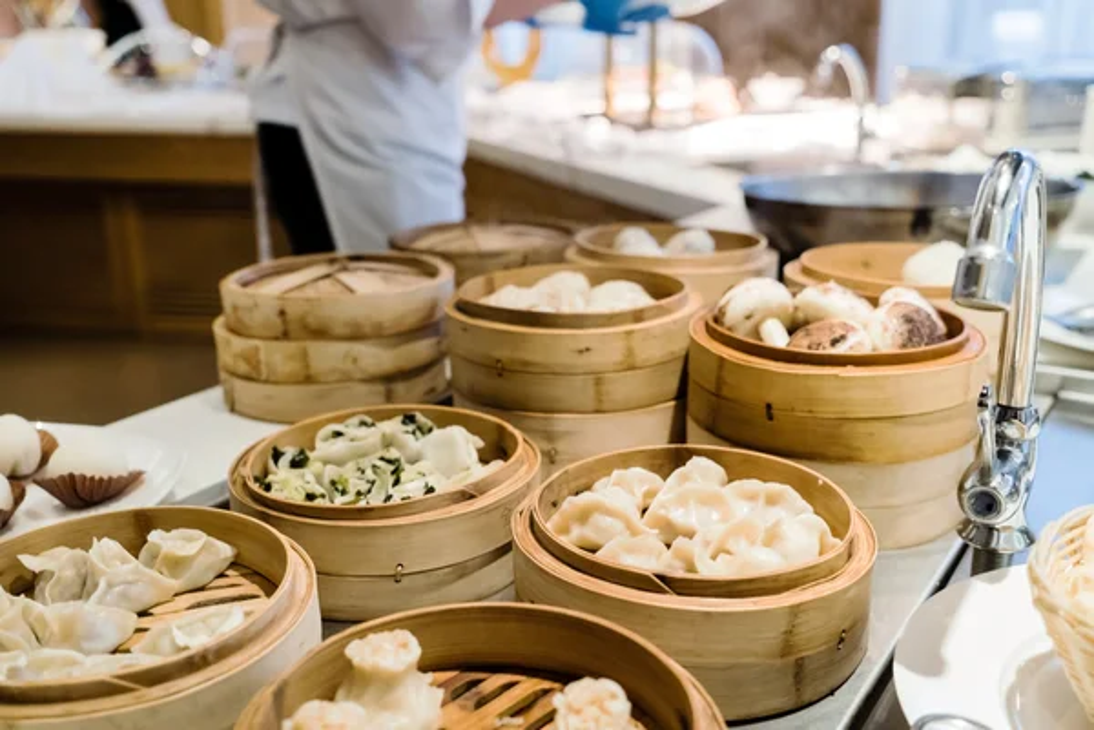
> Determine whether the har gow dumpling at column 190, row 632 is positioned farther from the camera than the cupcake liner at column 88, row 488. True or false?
False.
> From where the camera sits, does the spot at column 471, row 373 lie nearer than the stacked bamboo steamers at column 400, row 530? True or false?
False.
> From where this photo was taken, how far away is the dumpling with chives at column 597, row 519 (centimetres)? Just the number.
98.3
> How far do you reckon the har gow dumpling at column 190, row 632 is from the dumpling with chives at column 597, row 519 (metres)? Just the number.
0.253
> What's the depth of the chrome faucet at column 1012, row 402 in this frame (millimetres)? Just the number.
983
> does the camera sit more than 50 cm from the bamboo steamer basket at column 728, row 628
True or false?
True.
